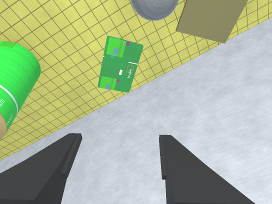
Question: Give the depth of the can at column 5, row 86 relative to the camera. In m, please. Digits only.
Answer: 0.18

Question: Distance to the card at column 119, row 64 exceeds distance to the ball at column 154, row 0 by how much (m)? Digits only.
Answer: 0.10

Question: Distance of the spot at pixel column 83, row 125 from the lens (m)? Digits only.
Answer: 0.96

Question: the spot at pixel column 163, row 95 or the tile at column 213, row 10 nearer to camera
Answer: tile at column 213, row 10

